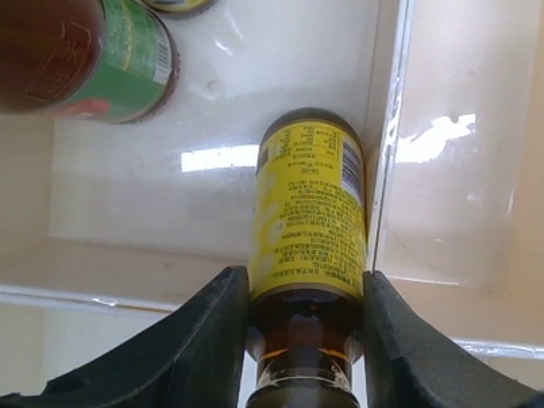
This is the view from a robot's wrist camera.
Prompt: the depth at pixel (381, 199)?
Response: 18.0 cm

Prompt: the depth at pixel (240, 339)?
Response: 13.1 cm

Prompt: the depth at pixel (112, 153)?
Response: 25.5 cm

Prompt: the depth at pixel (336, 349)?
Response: 13.1 cm

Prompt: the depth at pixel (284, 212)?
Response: 16.4 cm

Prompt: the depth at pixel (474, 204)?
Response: 24.4 cm

